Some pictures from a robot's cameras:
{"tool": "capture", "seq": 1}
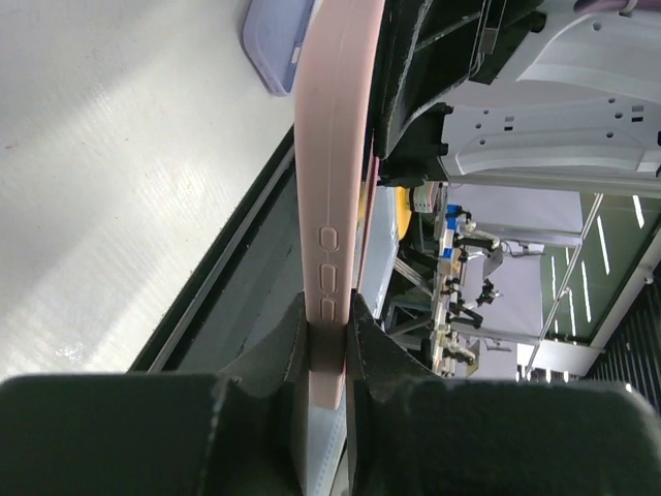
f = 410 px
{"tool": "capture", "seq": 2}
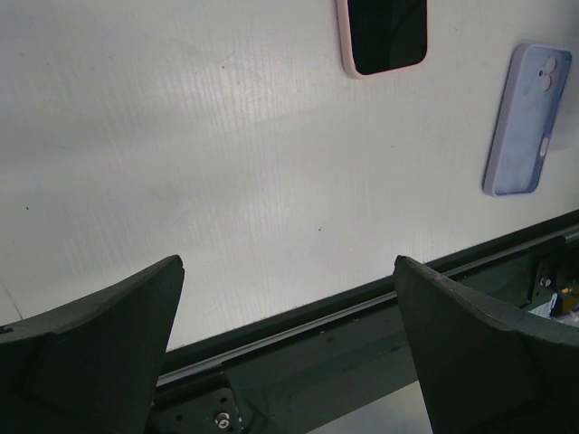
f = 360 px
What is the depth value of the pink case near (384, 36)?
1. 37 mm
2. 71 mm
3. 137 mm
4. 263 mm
4
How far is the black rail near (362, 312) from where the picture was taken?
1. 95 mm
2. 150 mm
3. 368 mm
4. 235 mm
3
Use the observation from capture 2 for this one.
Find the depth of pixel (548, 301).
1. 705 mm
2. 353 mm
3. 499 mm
3
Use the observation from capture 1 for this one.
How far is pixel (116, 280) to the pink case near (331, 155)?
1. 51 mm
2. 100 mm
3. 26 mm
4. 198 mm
4
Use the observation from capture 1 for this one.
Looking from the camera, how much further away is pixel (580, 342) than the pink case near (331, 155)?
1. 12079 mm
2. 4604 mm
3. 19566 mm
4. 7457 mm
2
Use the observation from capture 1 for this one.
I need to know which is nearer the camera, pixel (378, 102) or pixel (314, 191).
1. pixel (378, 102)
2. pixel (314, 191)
2
